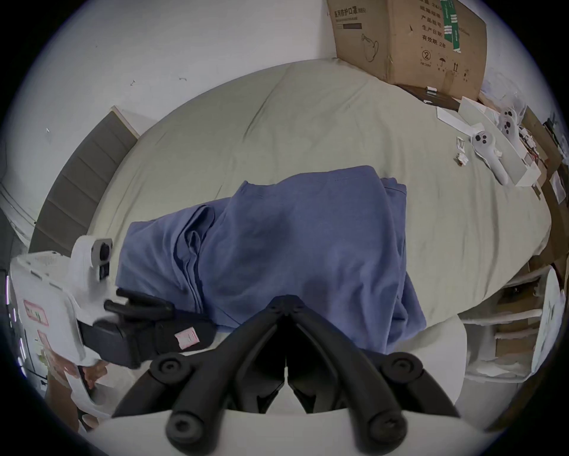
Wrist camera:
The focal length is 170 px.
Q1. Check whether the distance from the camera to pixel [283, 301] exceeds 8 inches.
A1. No

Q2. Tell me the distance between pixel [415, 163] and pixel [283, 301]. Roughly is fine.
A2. Best guess: 10 inches.

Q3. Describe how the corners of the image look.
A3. The corners are dark, as in a wide-angle lens view with vignetting.

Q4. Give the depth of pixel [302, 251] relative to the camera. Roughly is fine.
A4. Its depth is about 7 inches.

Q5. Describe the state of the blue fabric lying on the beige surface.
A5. It is partly folded, with some wrinkles and a bunched fold on its left side.

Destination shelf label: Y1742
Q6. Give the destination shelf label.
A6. Y1742

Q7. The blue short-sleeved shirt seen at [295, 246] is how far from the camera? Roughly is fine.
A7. About 7 inches.

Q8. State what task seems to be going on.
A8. A robot appears to be folding or handling a piece of blue cloth.

